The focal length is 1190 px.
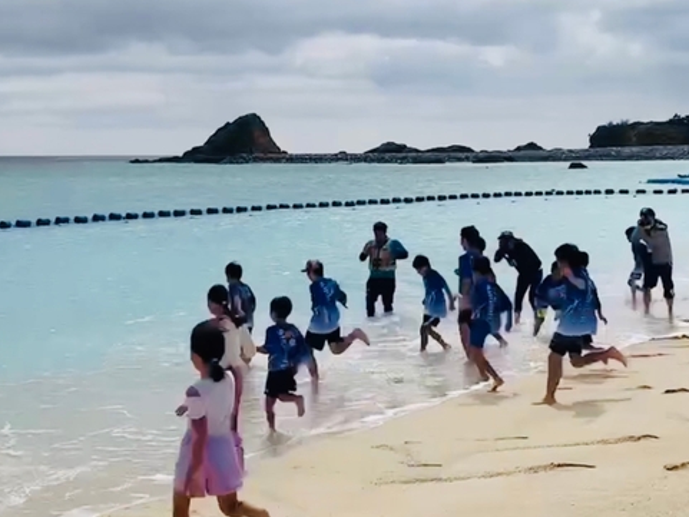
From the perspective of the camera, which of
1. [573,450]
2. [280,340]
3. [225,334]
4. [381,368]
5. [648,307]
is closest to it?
[225,334]

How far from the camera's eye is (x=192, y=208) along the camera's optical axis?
173 feet

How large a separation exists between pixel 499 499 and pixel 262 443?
2.85 meters

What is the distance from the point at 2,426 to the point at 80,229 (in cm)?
2948

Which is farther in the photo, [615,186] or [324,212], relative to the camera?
[615,186]

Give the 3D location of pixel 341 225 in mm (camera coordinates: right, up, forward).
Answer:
(-93, 1085, 39132)

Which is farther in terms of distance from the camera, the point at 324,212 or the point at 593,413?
the point at 324,212

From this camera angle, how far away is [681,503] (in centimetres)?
610

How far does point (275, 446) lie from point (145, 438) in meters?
1.08

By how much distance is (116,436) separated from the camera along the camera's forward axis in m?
9.35

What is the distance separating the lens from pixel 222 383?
213 inches

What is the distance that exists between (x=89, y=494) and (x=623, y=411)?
154 inches

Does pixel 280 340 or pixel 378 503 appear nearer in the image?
pixel 378 503

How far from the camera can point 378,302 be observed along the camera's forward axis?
17401mm

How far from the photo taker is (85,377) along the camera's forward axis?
39.7ft

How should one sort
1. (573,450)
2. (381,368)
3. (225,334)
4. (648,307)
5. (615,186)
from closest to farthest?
(225,334), (573,450), (381,368), (648,307), (615,186)

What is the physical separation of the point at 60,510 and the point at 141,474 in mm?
839

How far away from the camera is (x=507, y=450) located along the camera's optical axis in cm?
786

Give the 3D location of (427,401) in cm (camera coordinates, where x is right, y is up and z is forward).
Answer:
(73, -126, 1038)

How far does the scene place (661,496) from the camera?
6271mm

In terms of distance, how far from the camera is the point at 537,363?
1229 cm

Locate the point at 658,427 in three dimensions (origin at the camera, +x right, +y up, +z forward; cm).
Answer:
(216, -117, 810)

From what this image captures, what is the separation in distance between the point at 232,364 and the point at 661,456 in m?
2.68
